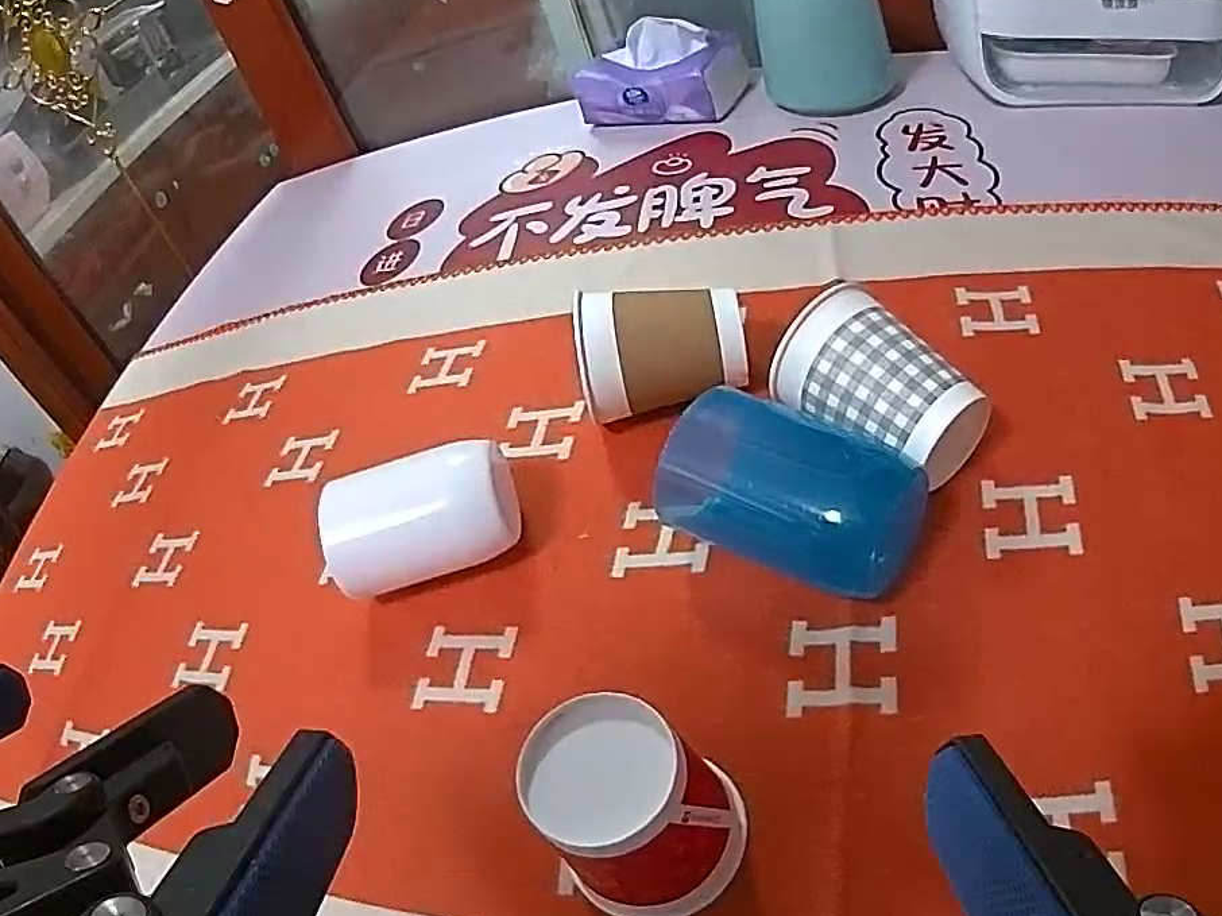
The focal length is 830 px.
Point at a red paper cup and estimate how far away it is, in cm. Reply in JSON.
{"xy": [644, 827], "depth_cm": 24.1}
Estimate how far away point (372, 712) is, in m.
0.386
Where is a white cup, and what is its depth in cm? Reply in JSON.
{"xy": [417, 517], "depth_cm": 39.0}
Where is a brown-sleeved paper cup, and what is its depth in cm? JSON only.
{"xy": [658, 350], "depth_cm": 41.6}
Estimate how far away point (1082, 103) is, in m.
0.565
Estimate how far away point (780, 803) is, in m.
0.309
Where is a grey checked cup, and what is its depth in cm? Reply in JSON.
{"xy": [881, 382], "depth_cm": 35.2}
